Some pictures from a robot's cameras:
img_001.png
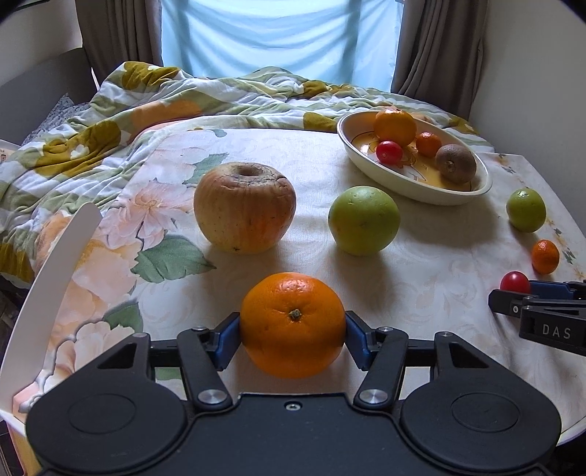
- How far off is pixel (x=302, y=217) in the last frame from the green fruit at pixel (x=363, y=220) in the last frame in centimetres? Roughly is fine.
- About 7 cm, straight-line.
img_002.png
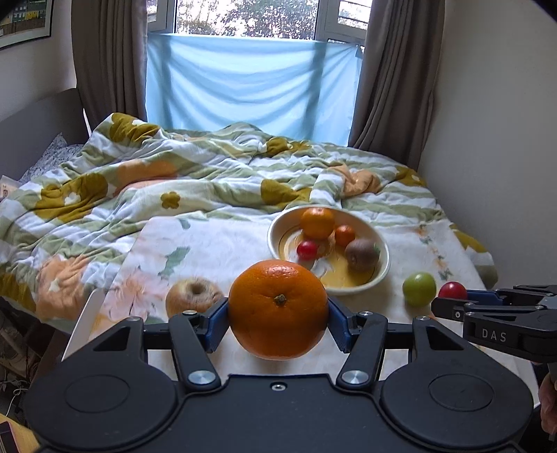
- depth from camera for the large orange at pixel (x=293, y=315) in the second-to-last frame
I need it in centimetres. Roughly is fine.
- Maybe 12 cm.
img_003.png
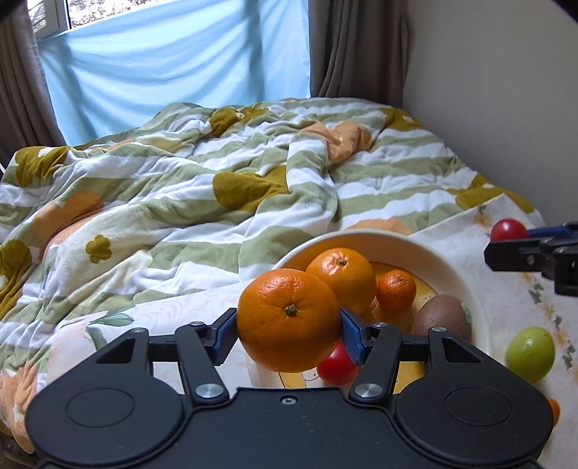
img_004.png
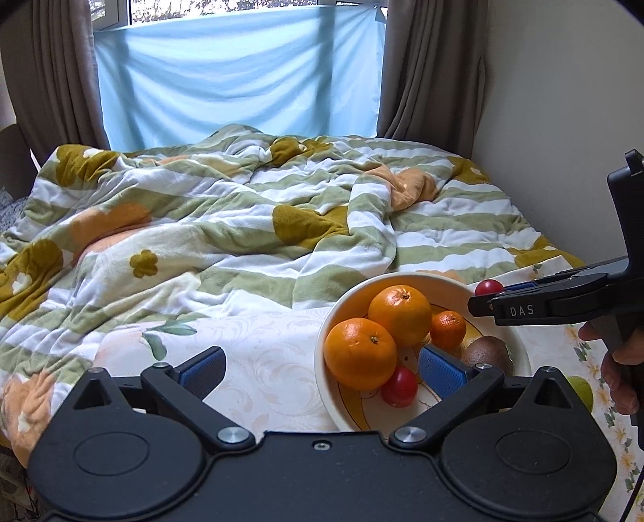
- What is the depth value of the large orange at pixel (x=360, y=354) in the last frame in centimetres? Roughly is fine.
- The depth is 20 cm.
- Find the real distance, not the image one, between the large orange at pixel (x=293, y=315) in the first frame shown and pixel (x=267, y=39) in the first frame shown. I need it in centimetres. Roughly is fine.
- Just about 153 cm.
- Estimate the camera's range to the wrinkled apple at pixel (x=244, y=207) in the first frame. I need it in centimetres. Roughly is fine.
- 16 cm or so.
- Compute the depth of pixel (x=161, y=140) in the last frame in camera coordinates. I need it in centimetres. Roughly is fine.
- I'd say 115 cm.
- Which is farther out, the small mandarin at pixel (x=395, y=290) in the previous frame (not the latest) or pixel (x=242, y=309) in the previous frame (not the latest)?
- The small mandarin at pixel (x=395, y=290) in the previous frame (not the latest) is further.
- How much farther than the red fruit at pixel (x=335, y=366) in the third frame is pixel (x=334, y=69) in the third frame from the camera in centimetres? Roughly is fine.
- 84 cm more distance.
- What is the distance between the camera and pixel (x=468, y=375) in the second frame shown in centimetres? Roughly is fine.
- It's roughly 5 cm from the lens.
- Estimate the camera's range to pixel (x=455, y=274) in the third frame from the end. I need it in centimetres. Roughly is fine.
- Somewhere near 41 cm.
